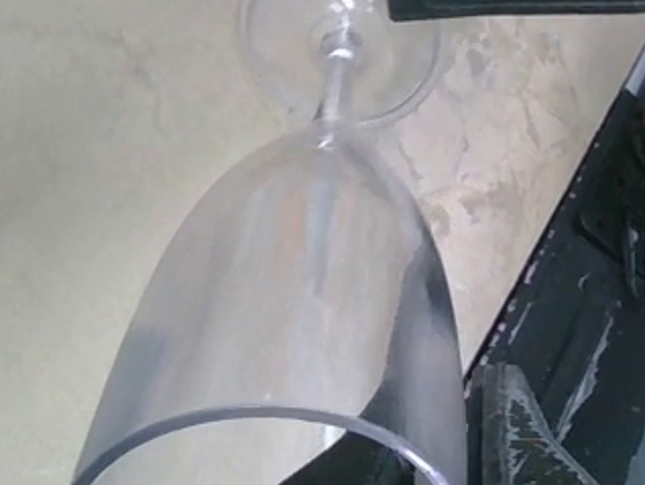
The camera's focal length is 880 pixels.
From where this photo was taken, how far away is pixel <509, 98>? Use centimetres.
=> 56.5 cm, roughly.
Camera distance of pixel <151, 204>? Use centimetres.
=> About 46.3 cm from the camera.
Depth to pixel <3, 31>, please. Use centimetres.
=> Close to 46.9 cm.
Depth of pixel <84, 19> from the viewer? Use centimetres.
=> Depth: 48.5 cm.
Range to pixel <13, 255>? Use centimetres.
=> Estimated at 43.3 cm.
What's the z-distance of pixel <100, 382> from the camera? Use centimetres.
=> It's about 42.6 cm away.
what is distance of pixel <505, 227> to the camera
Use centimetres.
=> 52.9 cm.
